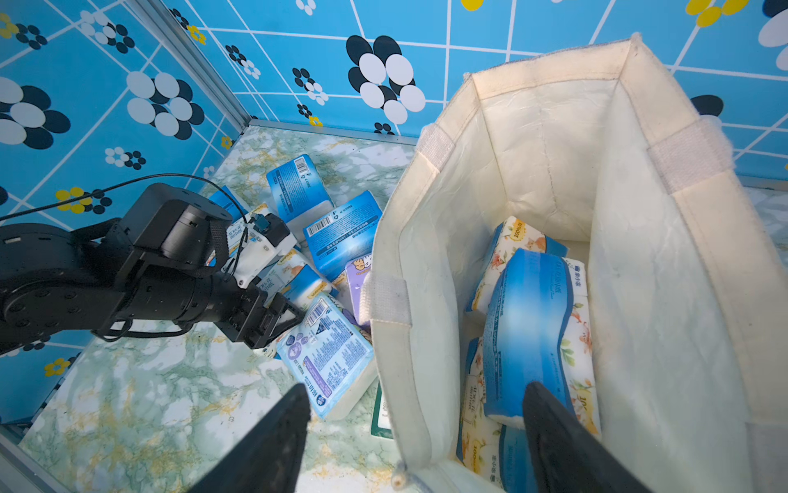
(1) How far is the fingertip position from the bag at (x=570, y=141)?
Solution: 30.1 cm
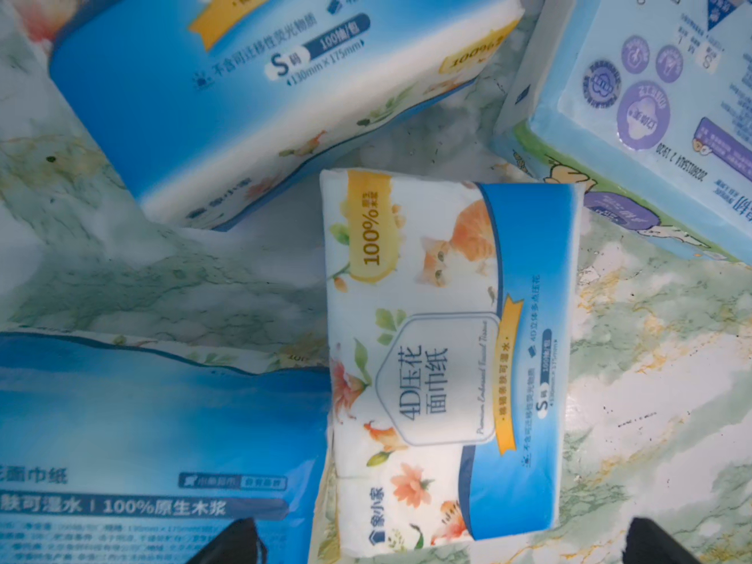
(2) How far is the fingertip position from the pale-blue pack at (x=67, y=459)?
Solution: 10.8 cm
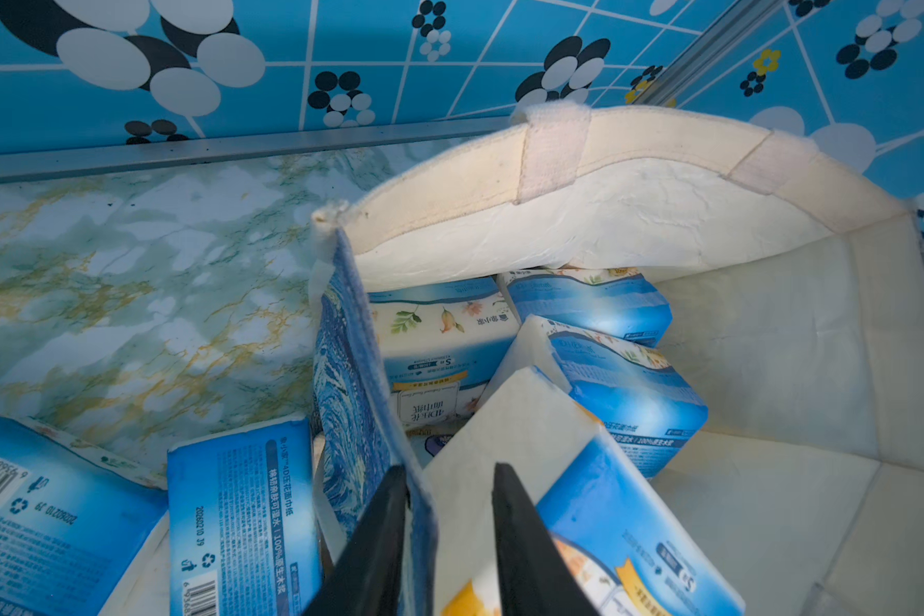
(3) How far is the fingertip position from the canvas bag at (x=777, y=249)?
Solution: 29.0 cm
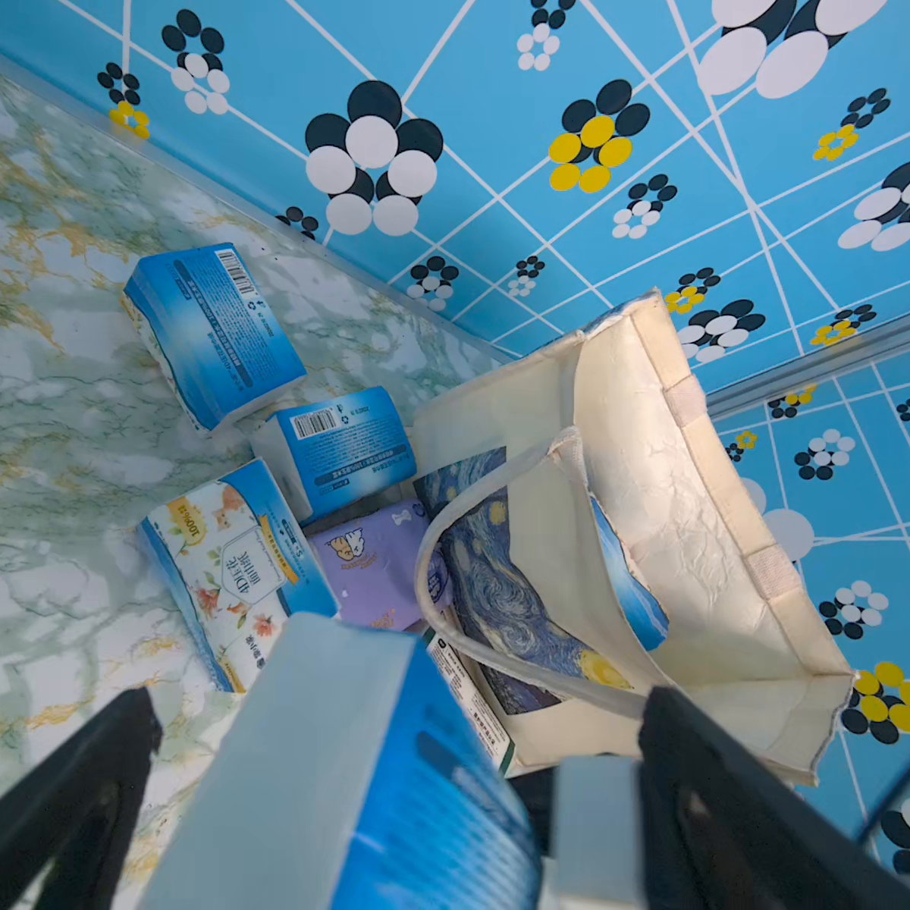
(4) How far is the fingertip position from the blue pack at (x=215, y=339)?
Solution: 36.9 cm
